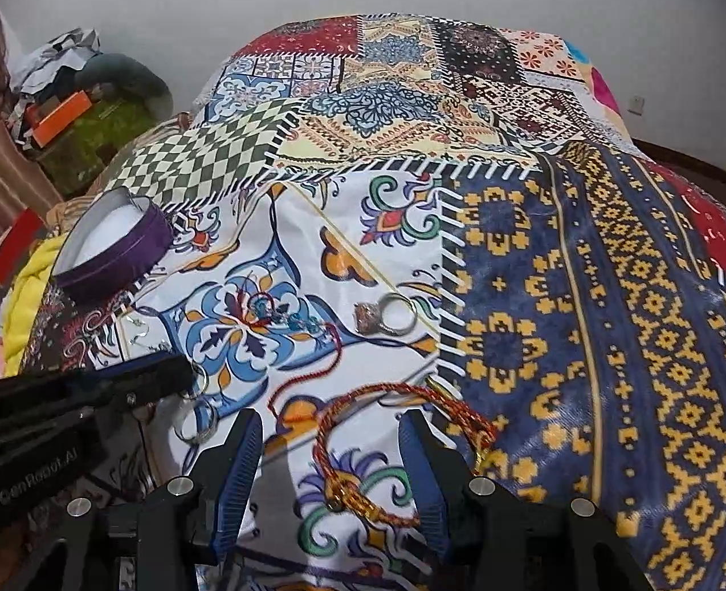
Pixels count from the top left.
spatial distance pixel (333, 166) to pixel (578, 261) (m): 0.154
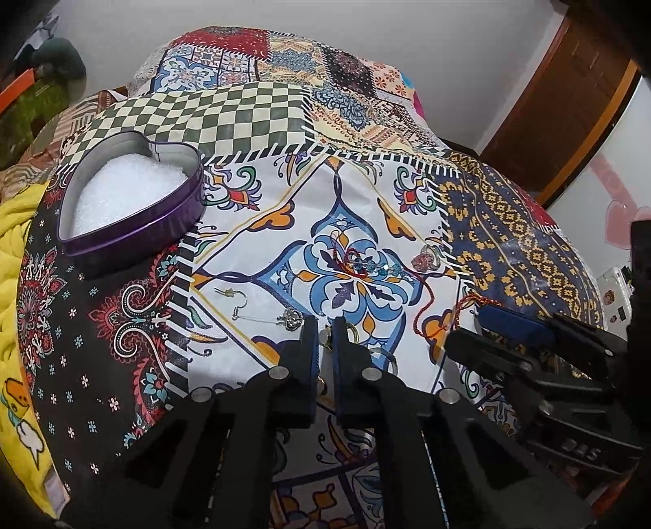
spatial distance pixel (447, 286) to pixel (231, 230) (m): 0.155
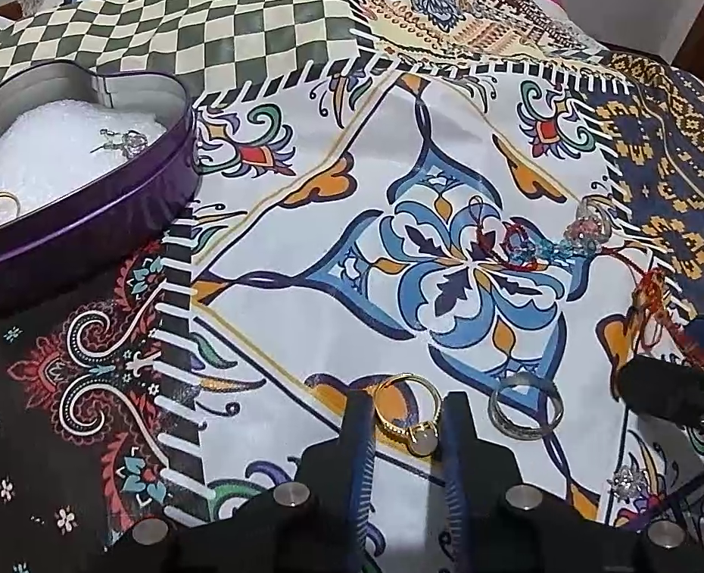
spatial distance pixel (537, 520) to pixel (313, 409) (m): 0.068
